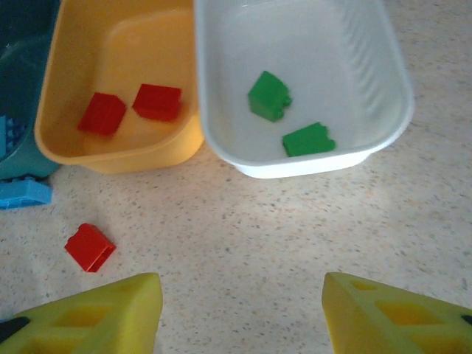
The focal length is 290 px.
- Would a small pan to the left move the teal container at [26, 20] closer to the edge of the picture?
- no
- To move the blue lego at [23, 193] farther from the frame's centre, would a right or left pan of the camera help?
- right
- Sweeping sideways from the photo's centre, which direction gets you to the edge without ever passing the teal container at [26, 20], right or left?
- right
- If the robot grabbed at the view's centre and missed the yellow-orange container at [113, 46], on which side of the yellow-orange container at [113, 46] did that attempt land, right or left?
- right
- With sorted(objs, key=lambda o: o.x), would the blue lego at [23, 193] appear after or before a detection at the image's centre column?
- before
